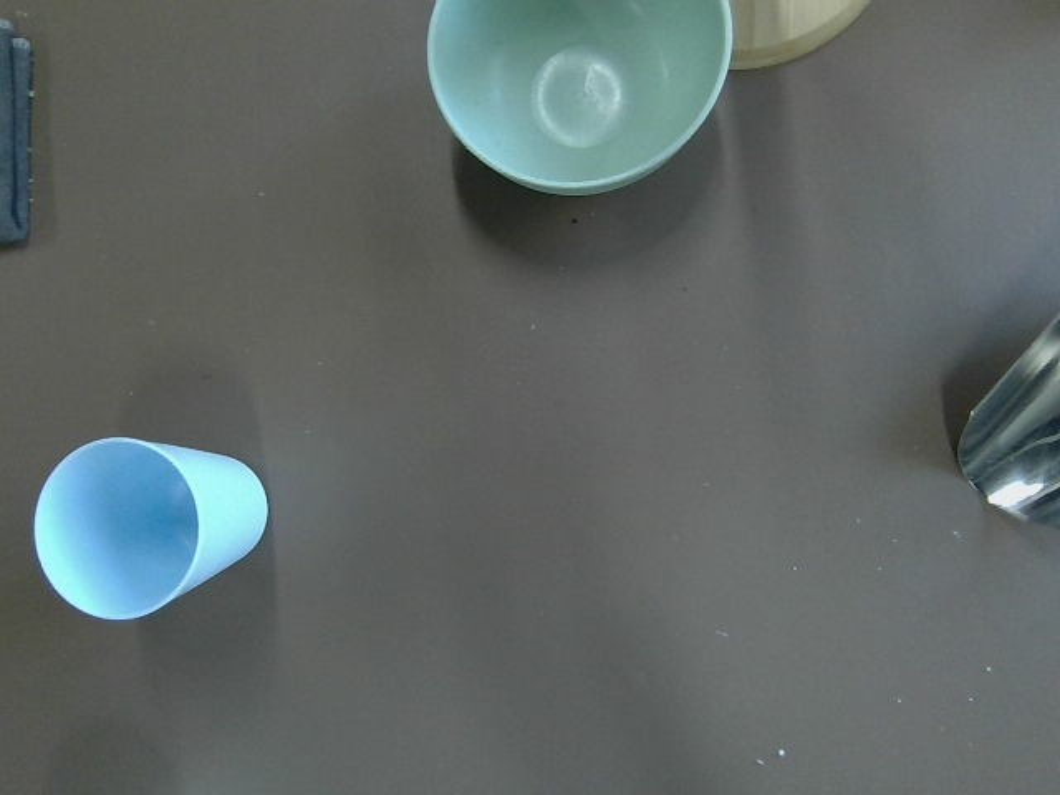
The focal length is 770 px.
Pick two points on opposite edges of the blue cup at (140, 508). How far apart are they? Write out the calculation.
Real size ≈ 7.6 cm
Edges: (99, 440), (190, 591)
Apparent size = √((190 − 99)² + (591 − 440)²) = 176 px
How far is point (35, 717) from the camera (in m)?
0.410
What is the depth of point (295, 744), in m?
0.390
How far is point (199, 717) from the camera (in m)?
0.398
